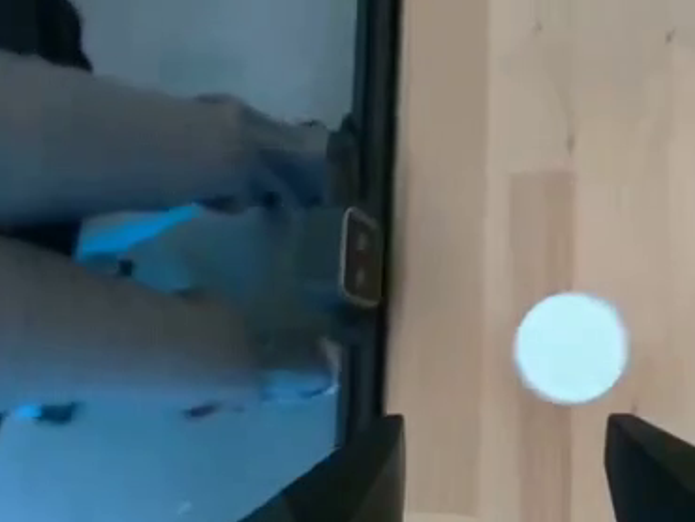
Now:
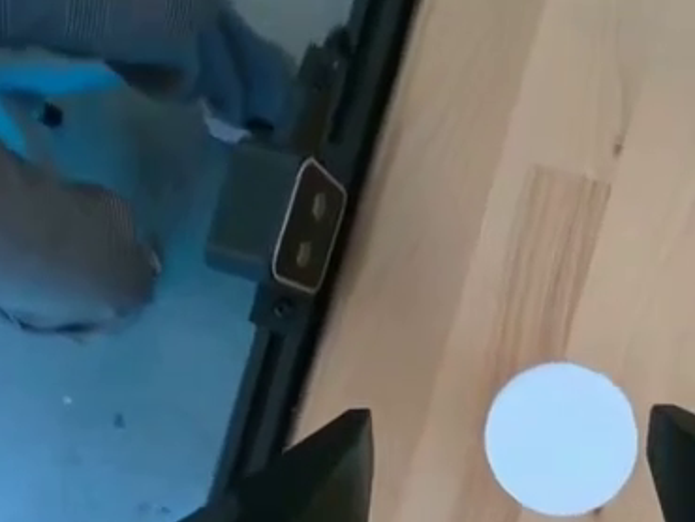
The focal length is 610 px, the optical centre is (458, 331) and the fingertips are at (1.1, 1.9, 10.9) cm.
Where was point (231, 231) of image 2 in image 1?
[308, 267]
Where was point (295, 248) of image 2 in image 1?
[355, 273]
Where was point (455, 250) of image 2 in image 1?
[470, 250]
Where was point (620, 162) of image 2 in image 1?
[575, 153]
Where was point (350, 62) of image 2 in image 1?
[359, 139]
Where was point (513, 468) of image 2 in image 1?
[548, 375]
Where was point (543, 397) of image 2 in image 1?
[561, 322]
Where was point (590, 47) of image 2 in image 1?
[529, 78]
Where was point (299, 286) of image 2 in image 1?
[364, 301]
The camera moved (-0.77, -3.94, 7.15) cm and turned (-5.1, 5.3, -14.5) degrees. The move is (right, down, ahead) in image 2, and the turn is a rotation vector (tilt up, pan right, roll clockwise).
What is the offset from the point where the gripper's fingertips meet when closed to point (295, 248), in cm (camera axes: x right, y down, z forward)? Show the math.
Match in image 1: (355, 273)
Lens distortion: small
Corrected for the turn = (355, 273) rotated by (5.1, -5.3, 14.5) degrees = (320, 184)
Disparity in y = 184 - 248 = -64 px
Pixels from centre = 184 - 331 = -147 px
Depth = (focal length × move down - pixels from centre × move ahead) / disparity = (610 × (-3.94) - (-147) × 7.15) / (-64) = (-2403.4 - (-1051.05)) / (-64) = -1352.35 / (-64) = 21.1 cm
Right of the camera = (x - centre x) × depth / focal length = (295 - 458) × 21.1 / 610 = -5.6 cm
Down from the camera = (y - centre y) × depth / focal length = (248 - 331) × 21.1 / 610 = -2.9 cm
Offset = (right, down, depth) - fingertips = (-5.6, -2.9, 21.1) - (1.1, 1.9, 10.9) = (-6.7, -4.8, 10.2) cm
If I closed now, would that point be between the fingertips? no
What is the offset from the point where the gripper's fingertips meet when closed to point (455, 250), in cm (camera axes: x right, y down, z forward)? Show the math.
Match in image 1: (470, 250)
Lens distortion: small
Corrected for the turn = (470, 250) rotated by (5.1, -5.3, 14.5) degrees = (441, 193)
Disparity in y = 193 - 250 = -57 px
Pixels from centre = 193 - 331 = -138 px
Depth = (focal length × move down - pixels from centre × move ahead) / disparity = (610 × (-3.94) - (-138) × 7.15) / (-57) = (-2403.4 - (-986.7)) / (-57) = -1416.7 / (-57) = 24.9 cm
Right of the camera = (x - centre x) × depth / focal length = (455 - 458) × 24.9 / 610 = -0.1 cm
Down from the camera = (y - centre y) × depth / focal length = (250 - 331) × 24.9 / 610 = -3.3 cm
Offset = (right, down, depth) - fingertips = (-0.1, -3.3, 24.9) - (1.1, 1.9, 10.9) = (-1.2, -5.2, 14.0) cm
If I closed now, would that point be between the fingertips? no
